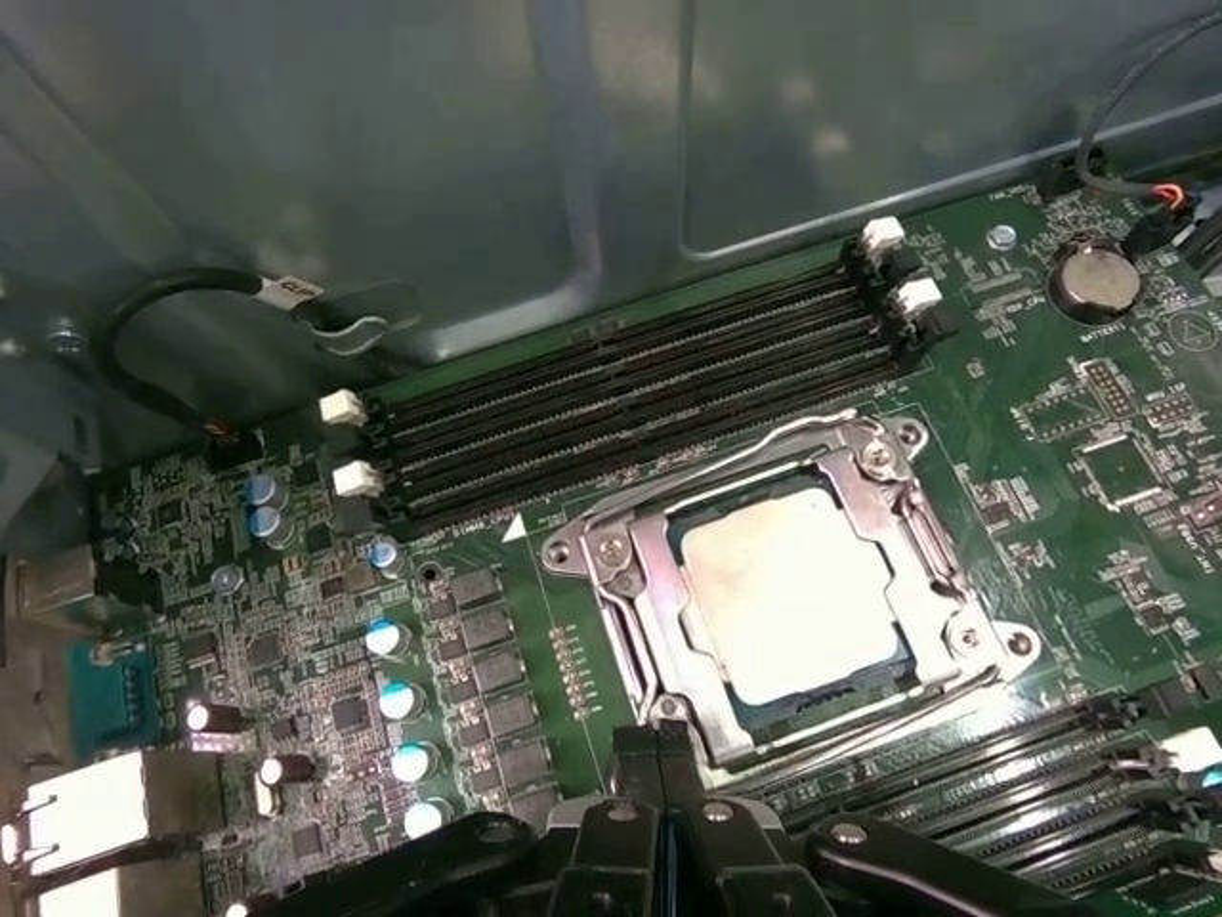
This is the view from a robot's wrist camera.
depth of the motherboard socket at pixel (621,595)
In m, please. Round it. About 0.18 m.
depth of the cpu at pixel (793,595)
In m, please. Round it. About 0.17 m.
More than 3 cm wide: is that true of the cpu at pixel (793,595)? yes
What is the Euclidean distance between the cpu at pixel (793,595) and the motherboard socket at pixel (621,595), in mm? About 40 mm, straight-line.
